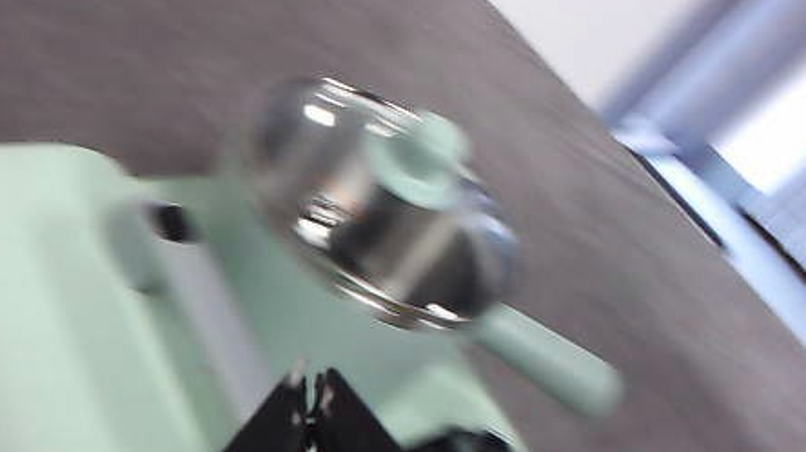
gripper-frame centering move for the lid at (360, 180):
0.9 in right / 2.2 in down.
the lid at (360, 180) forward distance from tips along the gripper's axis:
10.3 in.
